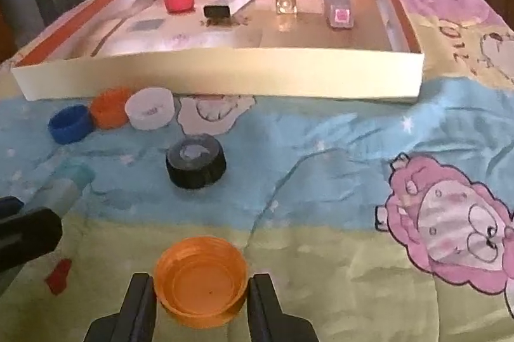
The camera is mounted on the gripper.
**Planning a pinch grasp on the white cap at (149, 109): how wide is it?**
Approximately 0.030 m.

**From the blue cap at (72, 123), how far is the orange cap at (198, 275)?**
Approximately 0.173 m.

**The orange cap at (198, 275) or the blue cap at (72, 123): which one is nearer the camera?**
The orange cap.

